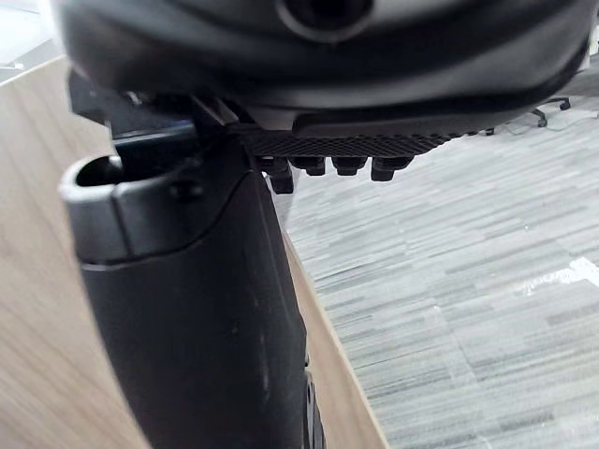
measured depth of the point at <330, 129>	6 cm.
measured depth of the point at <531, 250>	104 cm.
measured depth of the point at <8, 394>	16 cm.
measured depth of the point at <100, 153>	13 cm.
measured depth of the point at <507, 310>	88 cm.
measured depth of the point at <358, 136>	7 cm.
